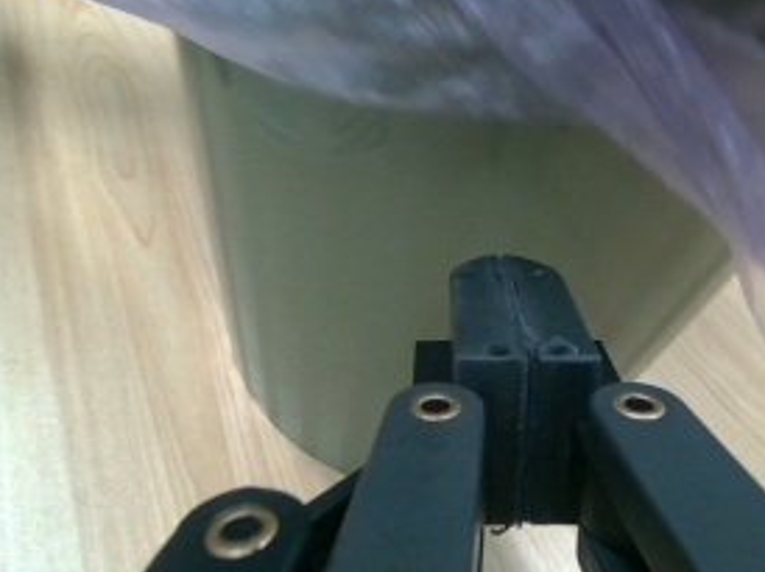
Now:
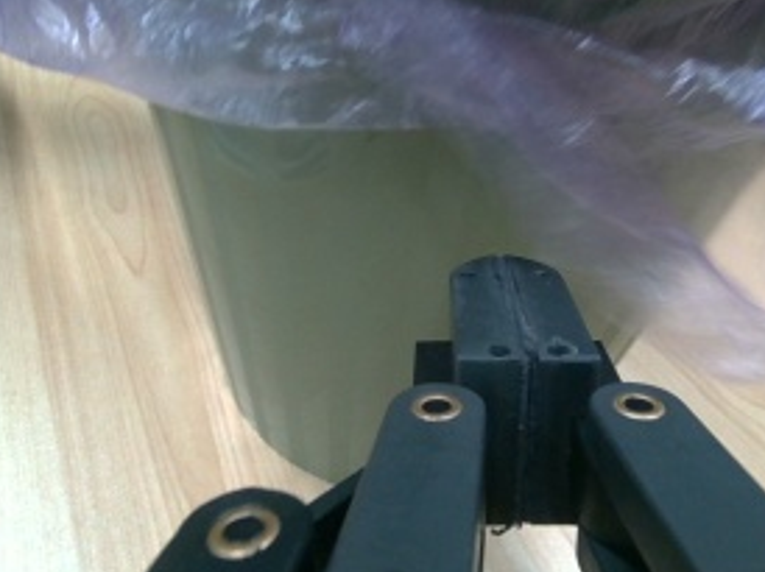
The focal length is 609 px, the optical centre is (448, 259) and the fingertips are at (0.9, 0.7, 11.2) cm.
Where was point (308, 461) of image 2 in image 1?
[319, 449]
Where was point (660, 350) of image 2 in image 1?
[676, 353]
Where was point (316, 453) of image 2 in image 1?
[328, 441]
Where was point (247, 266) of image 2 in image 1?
[278, 247]
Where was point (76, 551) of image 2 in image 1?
[77, 530]
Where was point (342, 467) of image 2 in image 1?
[353, 457]
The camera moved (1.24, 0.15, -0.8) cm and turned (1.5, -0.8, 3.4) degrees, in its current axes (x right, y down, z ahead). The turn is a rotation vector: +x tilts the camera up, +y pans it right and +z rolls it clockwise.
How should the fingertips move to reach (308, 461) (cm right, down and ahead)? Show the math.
Same point in image 1: (319, 449)
Lens distortion: small
Corrected for the turn = (319, 449) rotated by (-1.5, 0.8, -3.4) degrees = (339, 473)
Parallax in x = 339 - 308 = 31 px
Pixels from centre = 339 - 448 = -109 px
Depth = (focal length × move right - pixels from centre × move ahead) / parallax = (609 × 1.24 - (-109) × (-0.8)) / 31 = (755.16 - 87.2) / 31 = 667.96 / 31 = 21.5 cm
Right of the camera = (x - centre x) × depth / focal length = (308 - 448) × 21.5 / 609 = -4.9 cm
Down from the camera = (y - centre y) × depth / focal length = (461 - 259) × 21.5 / 609 = 7.1 cm
From the fingertips = (right, down, depth) - fingertips = (-4.9, 7.1, 21.5) - (0.9, 0.7, 11.2) = (-5.8, 6.4, 10.3) cm
Is that point where the fingertips would close? no
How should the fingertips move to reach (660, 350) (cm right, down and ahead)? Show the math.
Same point in image 1: (676, 353)
Lens distortion: small
Corrected for the turn = (676, 353) rotated by (-1.5, 0.8, -3.4) degrees = (692, 356)
Parallax in x = 692 - 660 = 32 px
Pixels from centre = 692 - 448 = 244 px
Depth = (focal length × move right - pixels from centre × move ahead) / parallax = (609 × 1.24 - 244 × (-0.8)) / 32 = (755.16 - (-195.2)) / 32 = 950.36 / 32 = 29.7 cm
Right of the camera = (x - centre x) × depth / focal length = (660 - 448) × 29.7 / 609 = 10.3 cm
Down from the camera = (y - centre y) × depth / focal length = (350 - 259) × 29.7 / 609 = 4.4 cm
From the fingertips = (right, down, depth) - fingertips = (10.3, 4.4, 29.7) - (0.9, 0.7, 11.2) = (9.4, 3.7, 18.5) cm
Is that point where the fingertips would close? no
